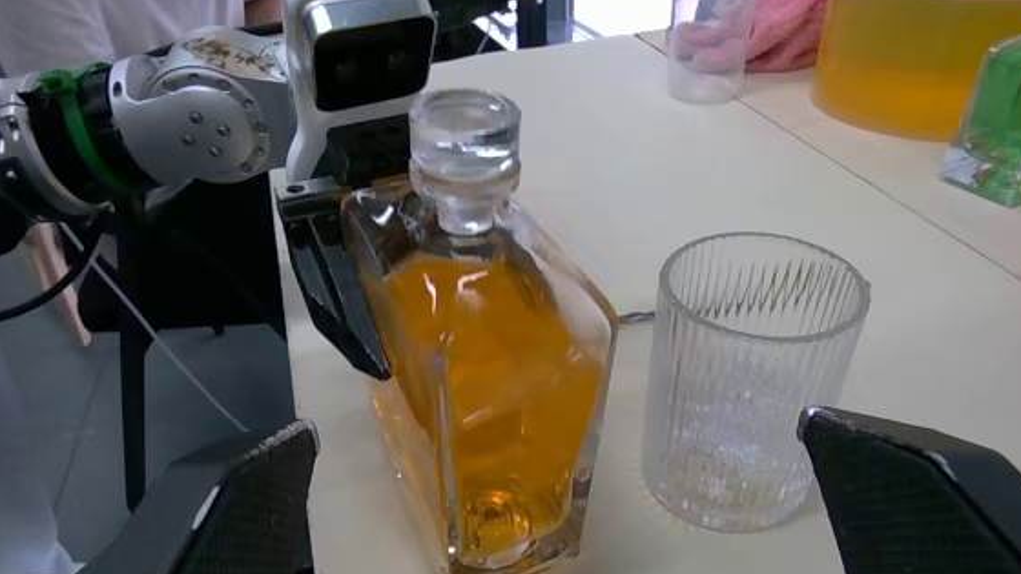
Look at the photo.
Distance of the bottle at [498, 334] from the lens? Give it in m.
0.185
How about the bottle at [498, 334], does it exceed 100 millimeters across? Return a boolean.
false
